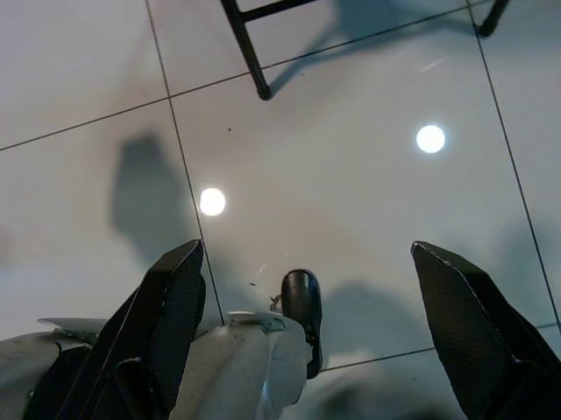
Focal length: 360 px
How far from the camera would you say the surface at (553, 360) is? Give it in mm. Reply in plain English.
The scene depth at the surface at (553, 360) is 68 mm.
Quick one: the surface at (258, 307) or the surface at (264, 386), which is farther out from the camera? Reply in plain English.
Between the surface at (258, 307) and the surface at (264, 386), the one that lies farther from the camera is the surface at (258, 307).
Give me the depth of the surface at (11, 355). Give it in mm. Reply in plain English.
The scene depth at the surface at (11, 355) is 279 mm.
Compute the depth of the surface at (383, 275) in camera coordinates. Give it in mm. Reply in plain English.
Along the camera's viewing axis, the surface at (383, 275) is 644 mm out.
